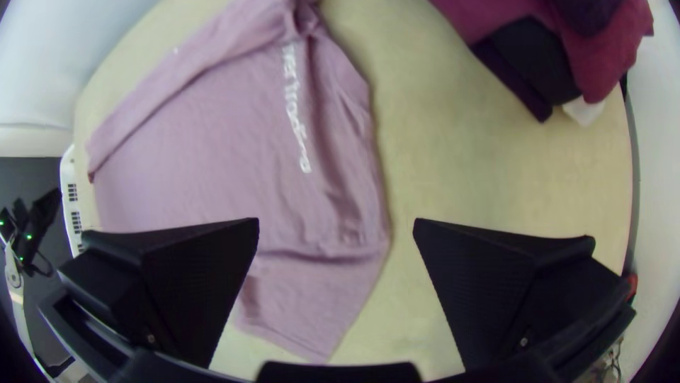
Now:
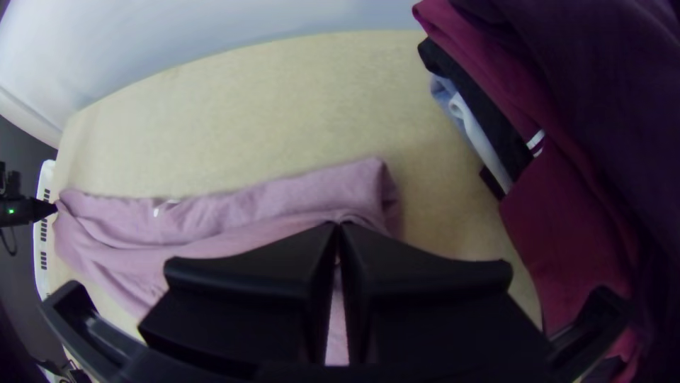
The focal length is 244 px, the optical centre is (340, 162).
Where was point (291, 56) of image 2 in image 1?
out of view
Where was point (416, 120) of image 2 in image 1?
out of view
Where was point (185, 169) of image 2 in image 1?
[194, 31]
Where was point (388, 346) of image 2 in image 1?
on the gripper
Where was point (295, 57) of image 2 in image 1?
out of view
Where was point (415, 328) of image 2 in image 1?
on the gripper
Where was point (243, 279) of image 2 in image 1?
on the gripper
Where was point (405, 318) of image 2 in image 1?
on the gripper
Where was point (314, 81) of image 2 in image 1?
out of view
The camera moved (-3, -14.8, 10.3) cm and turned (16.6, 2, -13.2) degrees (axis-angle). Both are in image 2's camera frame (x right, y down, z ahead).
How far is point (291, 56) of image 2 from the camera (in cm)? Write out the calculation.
In image 1: out of view, so can't triangulate
Depth ≈ 20.8 cm
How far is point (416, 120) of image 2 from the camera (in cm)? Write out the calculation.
In image 1: out of view, so can't triangulate
Depth ≈ 16.8 cm
